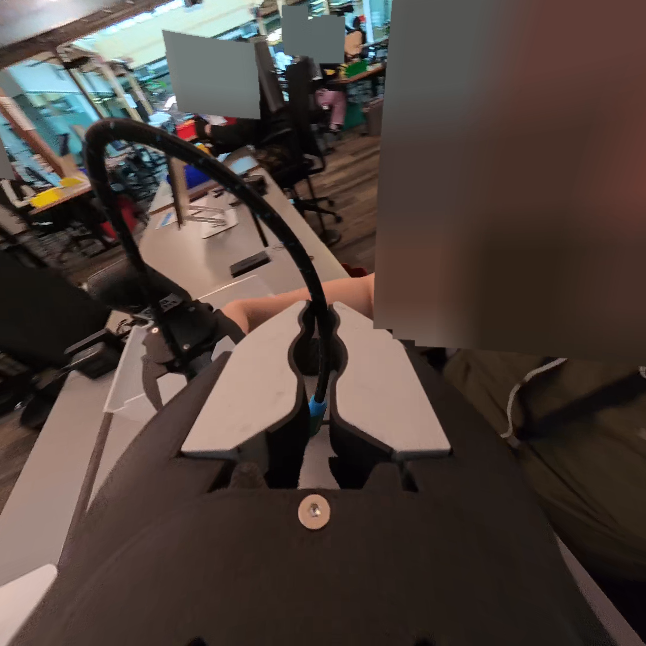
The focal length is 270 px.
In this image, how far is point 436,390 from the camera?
8.1cm

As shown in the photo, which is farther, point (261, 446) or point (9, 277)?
point (9, 277)

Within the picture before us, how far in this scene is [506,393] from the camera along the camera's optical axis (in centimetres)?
33.1

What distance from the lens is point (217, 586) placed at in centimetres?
4.1

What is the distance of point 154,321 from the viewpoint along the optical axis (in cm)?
19.0

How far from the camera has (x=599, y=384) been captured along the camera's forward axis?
0.249 meters

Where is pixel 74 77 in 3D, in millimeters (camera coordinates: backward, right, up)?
(-4571, -4197, 4134)

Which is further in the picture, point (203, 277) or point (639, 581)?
point (203, 277)

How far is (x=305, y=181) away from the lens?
3408 mm

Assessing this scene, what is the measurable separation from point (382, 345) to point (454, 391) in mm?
28

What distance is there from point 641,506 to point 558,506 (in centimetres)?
7.7

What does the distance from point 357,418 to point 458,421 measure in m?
0.027

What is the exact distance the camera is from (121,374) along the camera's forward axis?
484 millimetres

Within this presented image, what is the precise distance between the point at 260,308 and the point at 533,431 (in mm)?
340

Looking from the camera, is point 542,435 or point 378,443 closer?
point 378,443

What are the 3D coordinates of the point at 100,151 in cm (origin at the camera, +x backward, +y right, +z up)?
(-9.3, -7.6, 5.9)

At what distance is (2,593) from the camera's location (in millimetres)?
375

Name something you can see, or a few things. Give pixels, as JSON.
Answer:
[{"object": "braided hdmi cable", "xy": [216, 168]}]
